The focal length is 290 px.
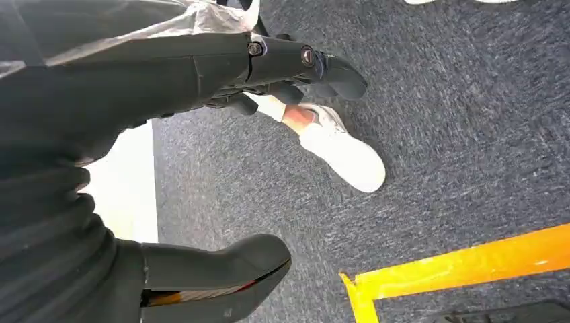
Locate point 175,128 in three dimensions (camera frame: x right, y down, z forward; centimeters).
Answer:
(-58.3, -17.7, 145.6)

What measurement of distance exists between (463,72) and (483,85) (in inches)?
1.89

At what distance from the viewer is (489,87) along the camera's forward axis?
0.528m

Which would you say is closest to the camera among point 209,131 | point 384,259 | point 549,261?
point 549,261

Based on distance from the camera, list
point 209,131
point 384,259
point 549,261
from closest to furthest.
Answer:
point 549,261 → point 384,259 → point 209,131

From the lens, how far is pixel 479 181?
52.5 cm

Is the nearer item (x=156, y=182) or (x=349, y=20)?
(x=349, y=20)

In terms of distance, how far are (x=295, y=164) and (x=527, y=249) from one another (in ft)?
1.832

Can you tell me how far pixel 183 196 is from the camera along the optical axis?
132.9 centimetres

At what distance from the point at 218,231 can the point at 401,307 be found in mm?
718

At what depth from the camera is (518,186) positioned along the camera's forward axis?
48.5cm

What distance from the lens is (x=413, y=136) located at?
0.618 meters

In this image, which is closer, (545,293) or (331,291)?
(545,293)

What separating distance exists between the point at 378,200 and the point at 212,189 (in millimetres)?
715

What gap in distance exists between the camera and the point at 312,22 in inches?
33.85

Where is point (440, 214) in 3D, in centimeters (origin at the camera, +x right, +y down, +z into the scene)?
(29.7, 10.2, 56.5)

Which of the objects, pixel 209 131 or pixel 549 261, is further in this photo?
pixel 209 131

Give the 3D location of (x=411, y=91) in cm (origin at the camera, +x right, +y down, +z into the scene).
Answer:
(26.7, -15.6, 63.0)

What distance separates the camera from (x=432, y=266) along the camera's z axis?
566mm

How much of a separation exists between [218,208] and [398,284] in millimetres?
725

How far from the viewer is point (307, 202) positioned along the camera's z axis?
0.813 meters

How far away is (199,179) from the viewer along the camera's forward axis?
4.066 ft

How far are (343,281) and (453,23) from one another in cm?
62.5
